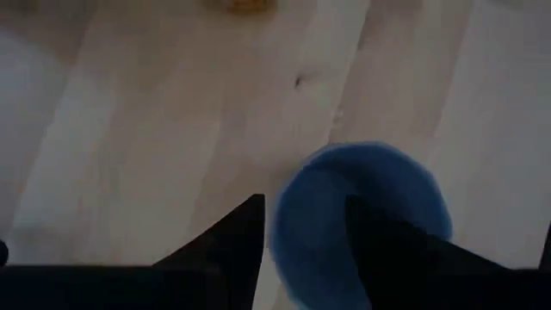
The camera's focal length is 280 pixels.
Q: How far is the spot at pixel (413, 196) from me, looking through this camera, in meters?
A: 0.146 m
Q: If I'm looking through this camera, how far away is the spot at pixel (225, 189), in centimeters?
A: 22.2 cm
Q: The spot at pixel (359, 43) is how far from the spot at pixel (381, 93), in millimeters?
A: 46 mm
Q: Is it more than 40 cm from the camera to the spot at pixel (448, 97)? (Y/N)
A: N
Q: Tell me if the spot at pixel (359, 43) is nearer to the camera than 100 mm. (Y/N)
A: N
